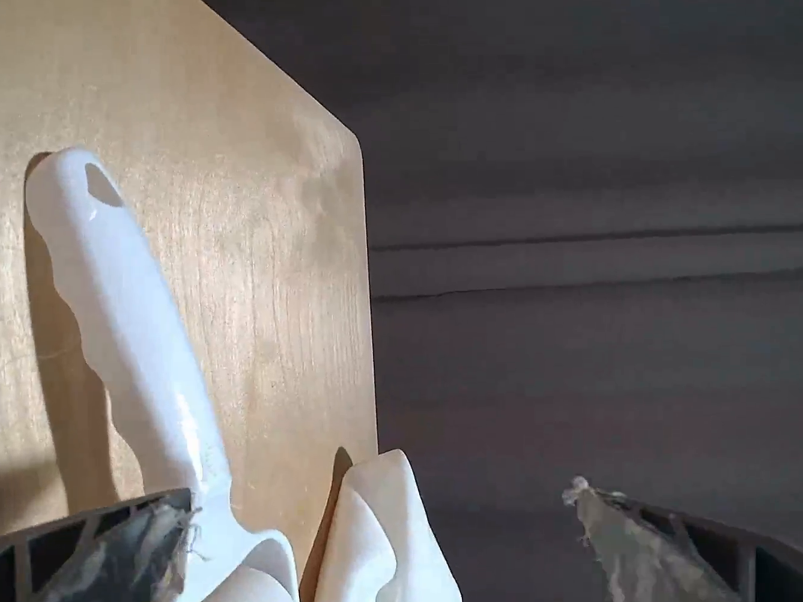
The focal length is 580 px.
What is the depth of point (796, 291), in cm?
91.3
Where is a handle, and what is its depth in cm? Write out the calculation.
Position in the image: (107, 278)
Endpoints: (56, 153), (202, 505)
Size in the image = sqrt((202 - 56)^2 + (505 - 153)^2) = 381 px
Actual size ≈ 10.1 cm
Distance = focal length * actual size / size in the image = 580 * 10.1 / 381 = 15.4 cm
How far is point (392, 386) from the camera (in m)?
1.074
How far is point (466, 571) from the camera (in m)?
1.074
